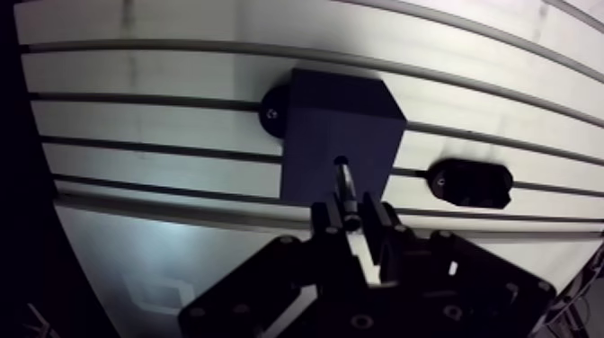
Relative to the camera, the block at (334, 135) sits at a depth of 215 millimeters.
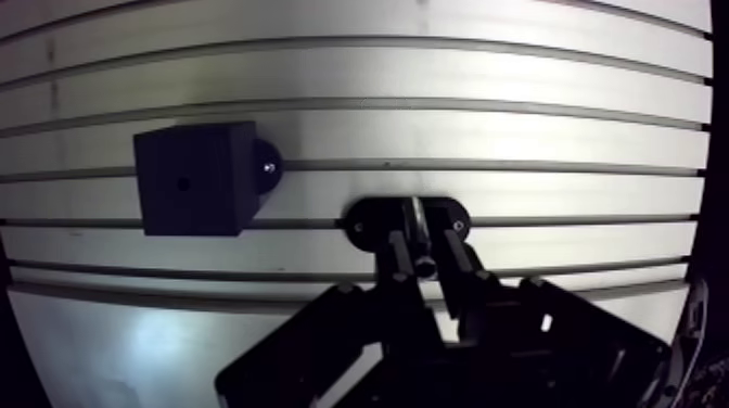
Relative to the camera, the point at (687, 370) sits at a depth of 364 millimeters.
